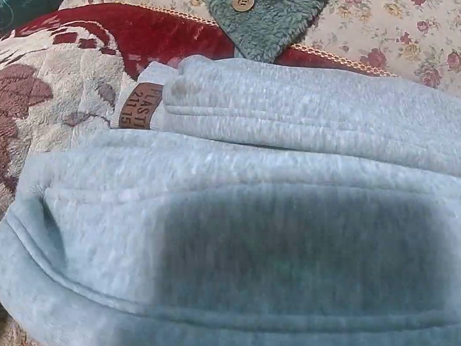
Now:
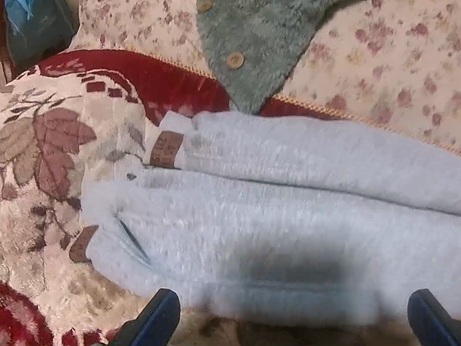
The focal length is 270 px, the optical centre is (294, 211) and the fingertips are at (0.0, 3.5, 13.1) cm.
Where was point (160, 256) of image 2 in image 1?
[84, 258]
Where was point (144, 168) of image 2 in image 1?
[104, 131]
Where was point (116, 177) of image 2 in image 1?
[72, 147]
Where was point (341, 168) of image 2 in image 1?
[403, 133]
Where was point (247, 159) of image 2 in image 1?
[256, 111]
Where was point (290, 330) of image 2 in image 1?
out of view
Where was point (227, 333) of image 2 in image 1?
out of view
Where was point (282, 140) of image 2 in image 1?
[310, 88]
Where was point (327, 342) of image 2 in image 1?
out of view
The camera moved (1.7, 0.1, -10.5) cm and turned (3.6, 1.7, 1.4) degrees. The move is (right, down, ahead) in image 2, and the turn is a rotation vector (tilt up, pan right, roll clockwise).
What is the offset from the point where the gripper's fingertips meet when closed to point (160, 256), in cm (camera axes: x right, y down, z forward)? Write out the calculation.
Same point in image 1: (84, 258)
Lens distortion: too large to triangulate
Depth by eye: about 18.5 cm
Right of the camera: about -10.1 cm
Down from the camera: about 3.4 cm
From the fingertips = (right, down, depth) - fingertips = (-10.1, 3.4, 18.5) - (0.0, 3.5, 13.1) = (-10.1, -0.1, 5.4) cm
Is that point where the fingertips would close? no
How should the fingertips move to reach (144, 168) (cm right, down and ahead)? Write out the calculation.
Same point in image 1: (104, 131)
Lens distortion: too large to triangulate
Depth by eye: about 30.1 cm
Right of the camera: about -19.0 cm
Down from the camera: about -5.4 cm
From the fingertips = (right, down, depth) - fingertips = (-19.0, -5.4, 30.1) - (0.0, 3.5, 13.1) = (-19.0, -8.9, 17.0) cm
Is that point where the fingertips would close? no
